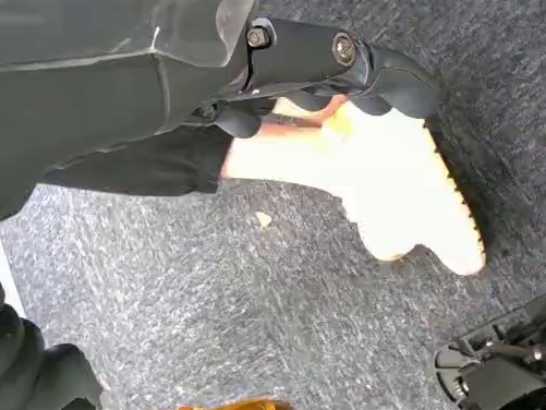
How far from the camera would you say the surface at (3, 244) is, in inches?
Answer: About 58.1 in from the camera.
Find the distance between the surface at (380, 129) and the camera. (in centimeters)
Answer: The surface at (380, 129) sits about 51.5 cm away.
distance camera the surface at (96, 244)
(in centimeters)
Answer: It's 117.0 cm away.
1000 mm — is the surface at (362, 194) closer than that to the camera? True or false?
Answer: true
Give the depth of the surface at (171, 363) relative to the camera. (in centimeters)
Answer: It's about 101.1 cm away.
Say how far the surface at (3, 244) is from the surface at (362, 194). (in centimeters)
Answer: About 130.0 cm apart.
